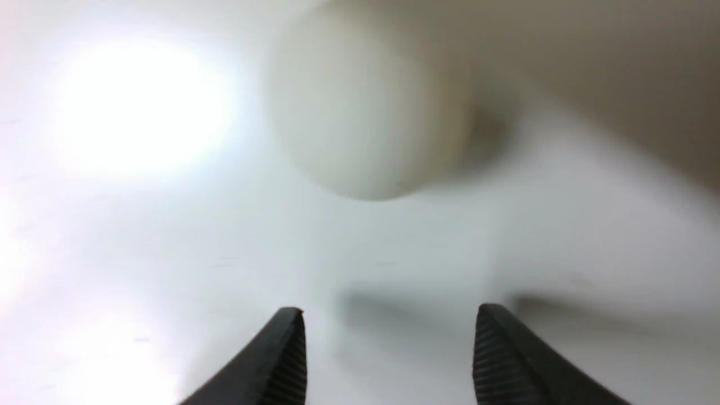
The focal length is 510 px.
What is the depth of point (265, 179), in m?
0.13
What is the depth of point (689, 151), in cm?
11.5
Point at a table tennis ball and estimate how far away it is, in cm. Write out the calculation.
Position in the image: (368, 94)
Endpoints: (277, 45), (454, 161)
Size in the image = √((454 - 277)² + (161 - 45)²) = 212 px
Physical size ≈ 5.0 cm
Depth = focal length × physical size / size in the image = 510 × 5.0 / 212 = 12.0 cm
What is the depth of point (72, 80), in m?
0.13
